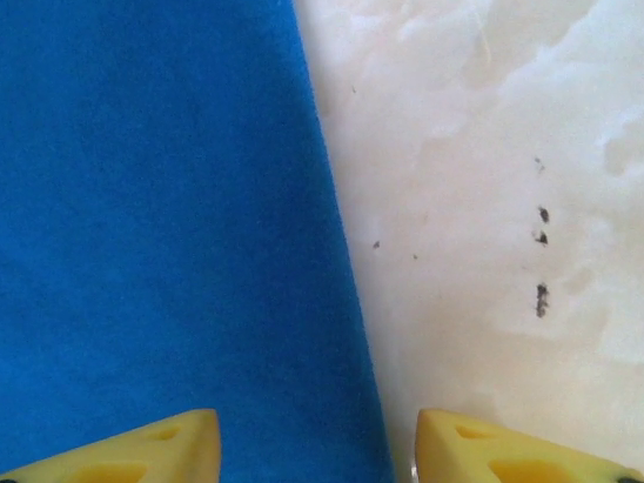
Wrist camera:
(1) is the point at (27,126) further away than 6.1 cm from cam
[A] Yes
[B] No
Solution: [A]
